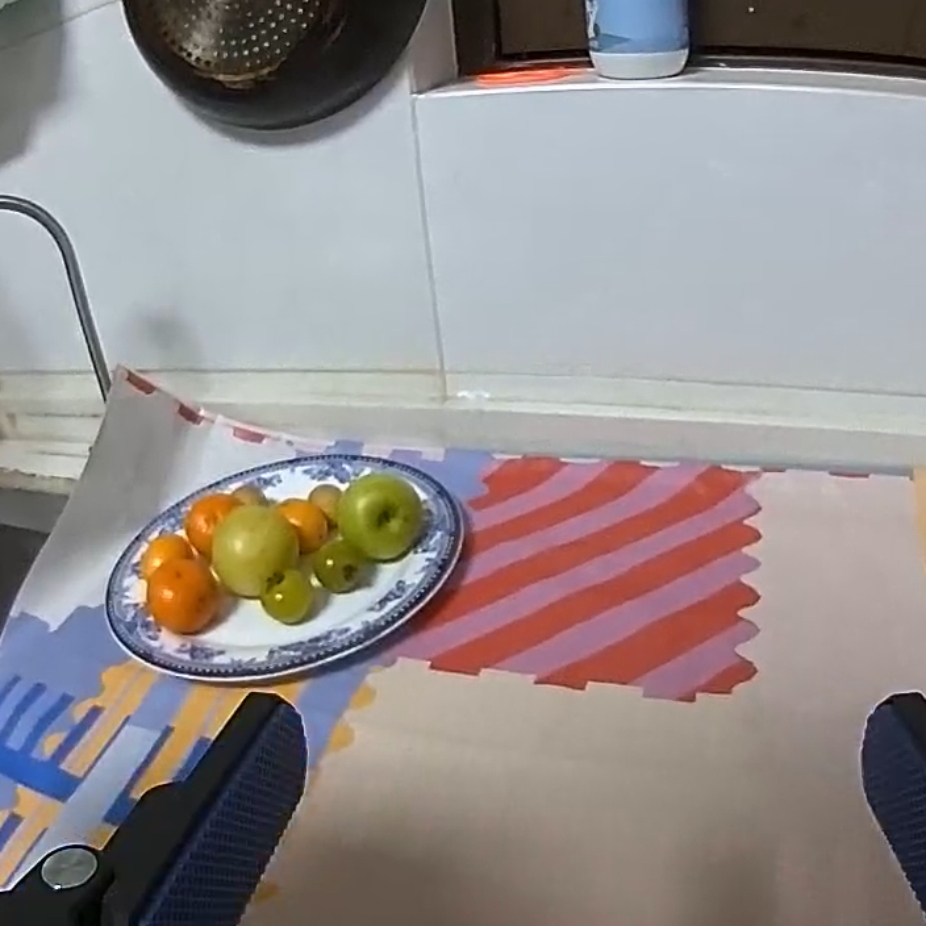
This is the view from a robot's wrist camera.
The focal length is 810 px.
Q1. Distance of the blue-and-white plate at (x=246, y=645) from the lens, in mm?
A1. 394 mm

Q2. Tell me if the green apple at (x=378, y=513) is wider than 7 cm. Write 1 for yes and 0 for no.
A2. 0

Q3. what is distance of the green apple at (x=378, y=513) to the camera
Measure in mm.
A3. 439 mm

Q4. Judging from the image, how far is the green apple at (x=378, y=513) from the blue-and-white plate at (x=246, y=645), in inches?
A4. 4.1 in

